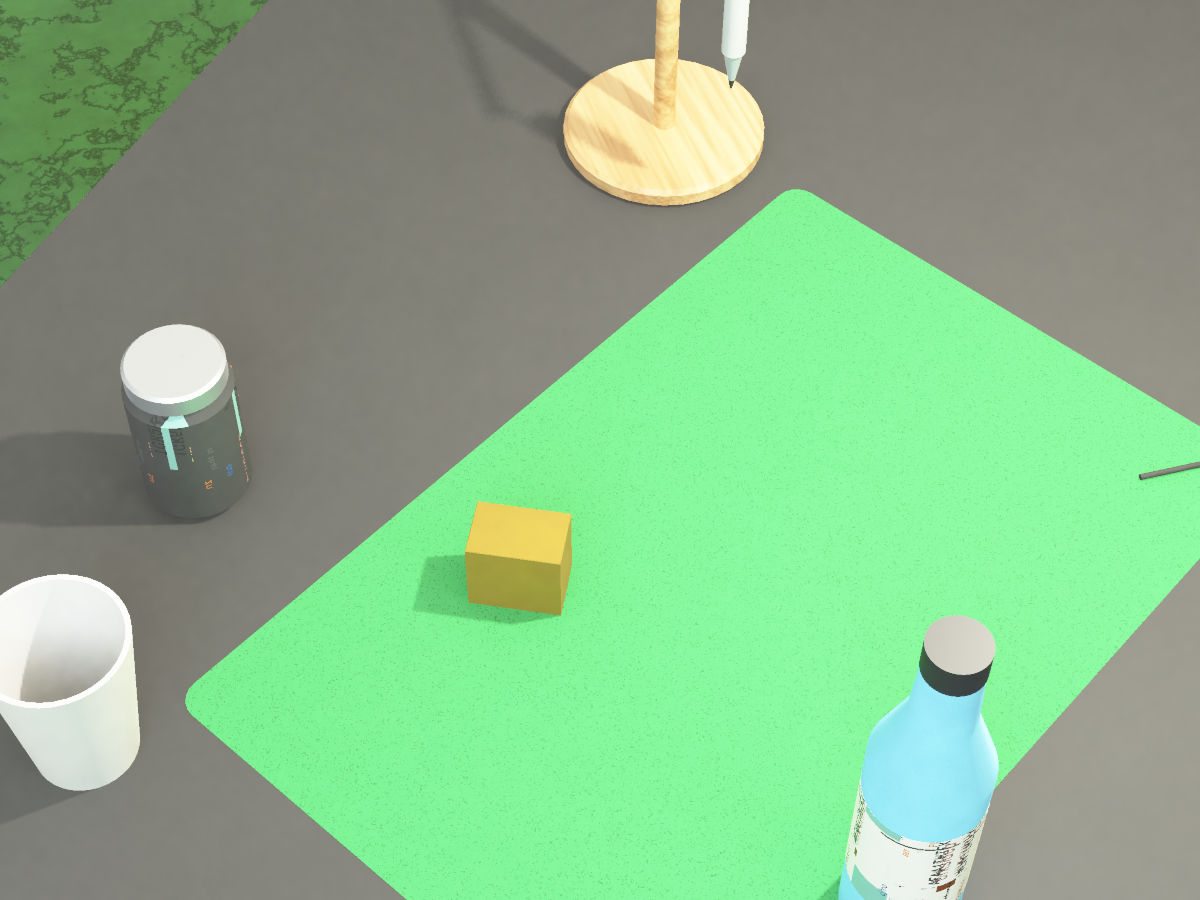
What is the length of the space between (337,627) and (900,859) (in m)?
0.35

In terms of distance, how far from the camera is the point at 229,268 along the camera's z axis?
4.453 ft

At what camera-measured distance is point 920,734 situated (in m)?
0.94

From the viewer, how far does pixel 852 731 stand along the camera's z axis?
3.762ft

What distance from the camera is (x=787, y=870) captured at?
109.5 cm

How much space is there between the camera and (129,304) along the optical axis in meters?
1.34

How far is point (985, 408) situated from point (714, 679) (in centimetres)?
25.5

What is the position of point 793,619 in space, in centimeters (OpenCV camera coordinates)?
(10.7, 9.4, 119.2)

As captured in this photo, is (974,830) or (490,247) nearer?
(974,830)

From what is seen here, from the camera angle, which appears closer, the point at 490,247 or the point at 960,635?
the point at 960,635

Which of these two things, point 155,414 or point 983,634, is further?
point 155,414

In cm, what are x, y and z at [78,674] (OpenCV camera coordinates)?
(-27.5, 11.8, 113.6)

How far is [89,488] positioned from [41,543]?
45mm

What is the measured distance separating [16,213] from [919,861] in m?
1.81

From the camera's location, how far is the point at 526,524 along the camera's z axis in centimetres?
117.1

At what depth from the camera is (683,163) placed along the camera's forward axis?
1.40 meters

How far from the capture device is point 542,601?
3.886 ft
